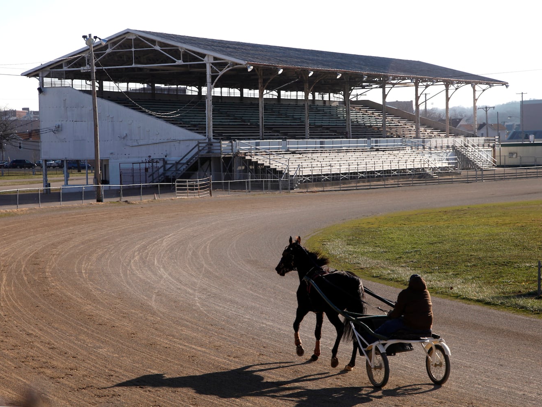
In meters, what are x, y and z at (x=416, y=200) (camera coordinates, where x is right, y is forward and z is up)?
(9.45, 37.83, 0.20)

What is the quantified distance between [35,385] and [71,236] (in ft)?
52.3

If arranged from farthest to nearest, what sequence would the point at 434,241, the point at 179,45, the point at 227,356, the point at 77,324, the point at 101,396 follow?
the point at 179,45 > the point at 434,241 > the point at 77,324 > the point at 227,356 > the point at 101,396

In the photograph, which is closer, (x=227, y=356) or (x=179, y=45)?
(x=227, y=356)

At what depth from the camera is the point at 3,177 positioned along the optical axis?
259 feet

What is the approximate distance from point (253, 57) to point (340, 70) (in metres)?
9.79

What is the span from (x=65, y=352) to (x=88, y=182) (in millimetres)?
53165

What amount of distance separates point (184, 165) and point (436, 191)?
20.3 m

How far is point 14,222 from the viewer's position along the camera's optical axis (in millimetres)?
26876

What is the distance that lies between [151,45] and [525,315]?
140 feet

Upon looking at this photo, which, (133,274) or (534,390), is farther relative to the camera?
(133,274)

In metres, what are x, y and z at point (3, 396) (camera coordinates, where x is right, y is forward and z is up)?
(-3.29, 7.23, -2.37)

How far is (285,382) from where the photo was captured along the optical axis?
26.2 feet

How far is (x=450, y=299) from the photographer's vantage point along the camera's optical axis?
13124mm

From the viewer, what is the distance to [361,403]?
7.25m

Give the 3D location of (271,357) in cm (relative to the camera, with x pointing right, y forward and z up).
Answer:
(1, 905, -238)

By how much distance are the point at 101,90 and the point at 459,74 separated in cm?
4575

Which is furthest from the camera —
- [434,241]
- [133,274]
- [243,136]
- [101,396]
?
[243,136]

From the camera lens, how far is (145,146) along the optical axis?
2005 inches

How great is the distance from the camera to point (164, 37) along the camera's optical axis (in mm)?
50356

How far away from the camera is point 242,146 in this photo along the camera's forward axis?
50302 mm

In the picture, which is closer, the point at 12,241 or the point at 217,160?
the point at 12,241

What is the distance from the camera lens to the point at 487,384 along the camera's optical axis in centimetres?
780
